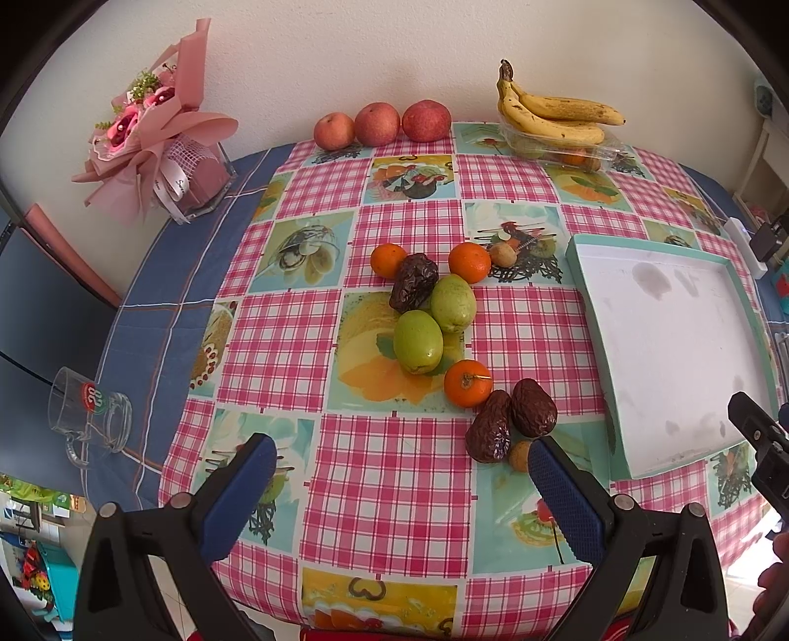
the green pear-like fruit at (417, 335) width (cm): 4
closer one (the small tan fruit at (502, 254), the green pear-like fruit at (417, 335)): green pear-like fruit
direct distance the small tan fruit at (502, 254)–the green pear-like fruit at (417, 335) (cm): 12
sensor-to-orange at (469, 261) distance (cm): 25
